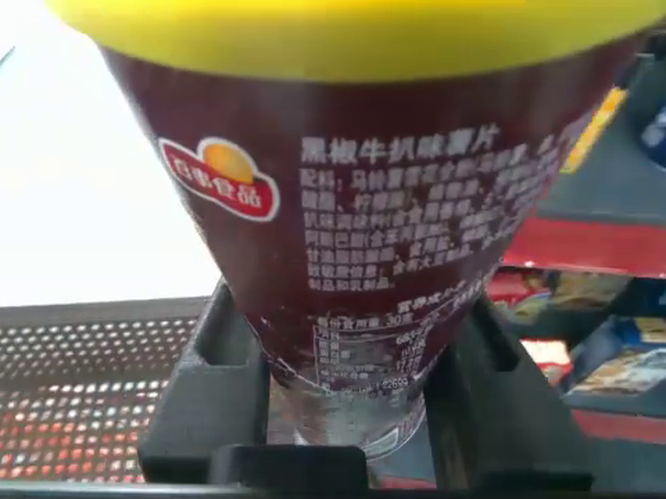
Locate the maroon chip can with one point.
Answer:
[373,236]

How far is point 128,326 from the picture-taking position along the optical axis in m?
0.355

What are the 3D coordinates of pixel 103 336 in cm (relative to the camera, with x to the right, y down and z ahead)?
(-18.8, 7.1, 35.6)

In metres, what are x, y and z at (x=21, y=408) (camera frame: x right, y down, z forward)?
(-0.267, 0.136, 0.366)

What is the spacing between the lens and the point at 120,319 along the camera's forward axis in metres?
0.352

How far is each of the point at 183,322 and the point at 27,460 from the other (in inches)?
6.63

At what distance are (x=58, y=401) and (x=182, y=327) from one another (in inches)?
5.26

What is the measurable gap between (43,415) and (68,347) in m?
0.067

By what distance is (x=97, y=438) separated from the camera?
357 mm

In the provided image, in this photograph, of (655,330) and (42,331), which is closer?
(42,331)

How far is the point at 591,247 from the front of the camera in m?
0.368

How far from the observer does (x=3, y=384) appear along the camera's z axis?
14.54 inches

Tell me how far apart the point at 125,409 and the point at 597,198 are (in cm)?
43.0

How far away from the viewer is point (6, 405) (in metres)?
0.366

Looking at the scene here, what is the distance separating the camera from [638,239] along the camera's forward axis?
368mm

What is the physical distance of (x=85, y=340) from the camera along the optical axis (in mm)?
356
